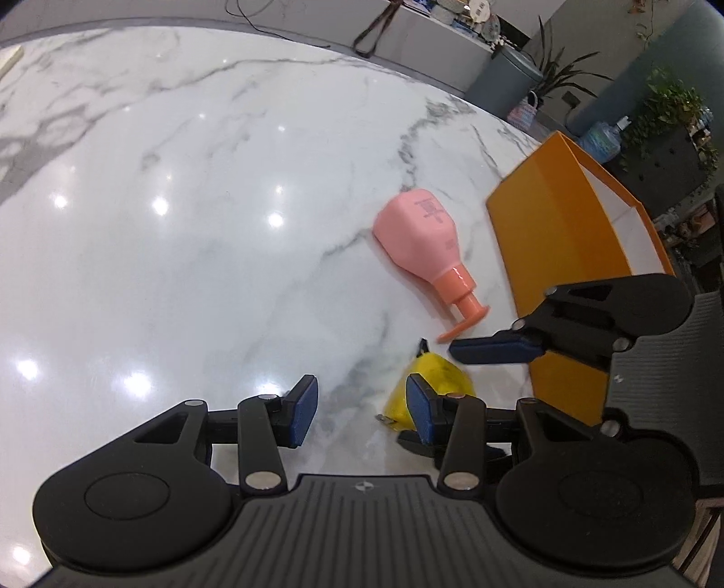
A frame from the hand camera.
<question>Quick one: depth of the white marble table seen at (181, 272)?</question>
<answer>17.8 centimeters</answer>
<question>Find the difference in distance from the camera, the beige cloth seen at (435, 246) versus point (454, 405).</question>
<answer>can't see any beige cloth</answer>
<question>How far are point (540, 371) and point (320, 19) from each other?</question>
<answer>160.5 centimeters</answer>
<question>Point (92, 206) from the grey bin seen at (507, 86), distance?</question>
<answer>172.6 centimeters</answer>
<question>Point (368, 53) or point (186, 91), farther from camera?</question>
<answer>point (368, 53)</answer>
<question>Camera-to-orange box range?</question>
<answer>24.6 centimeters</answer>
